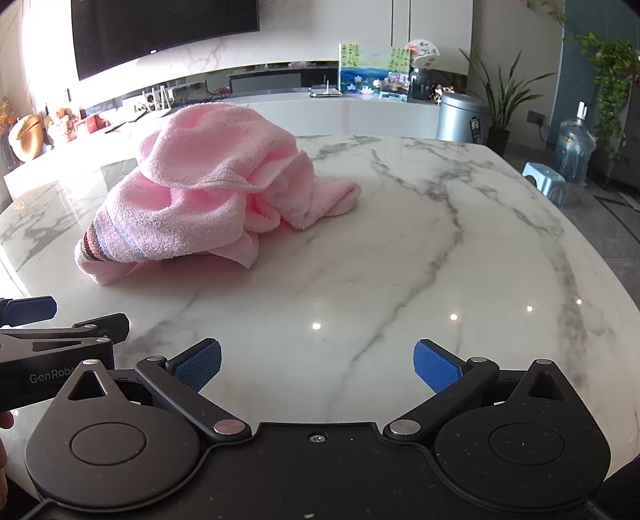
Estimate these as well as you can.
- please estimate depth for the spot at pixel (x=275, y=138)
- 0.229 meters
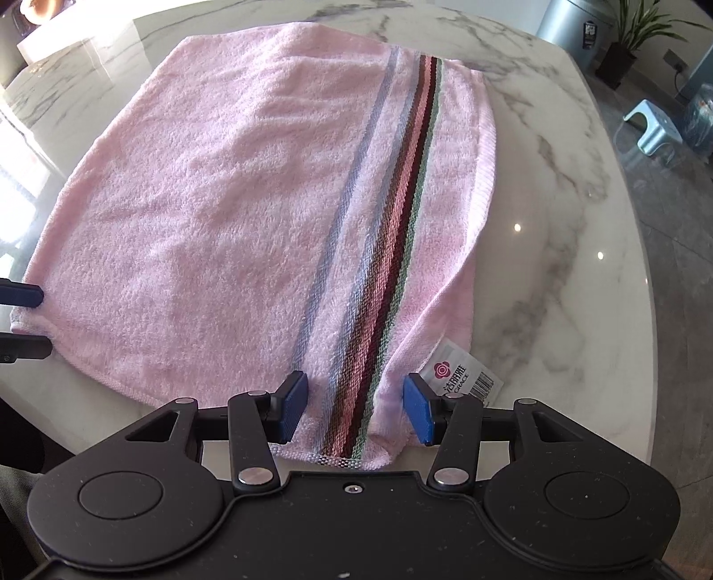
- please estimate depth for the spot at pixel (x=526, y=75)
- 0.249 meters
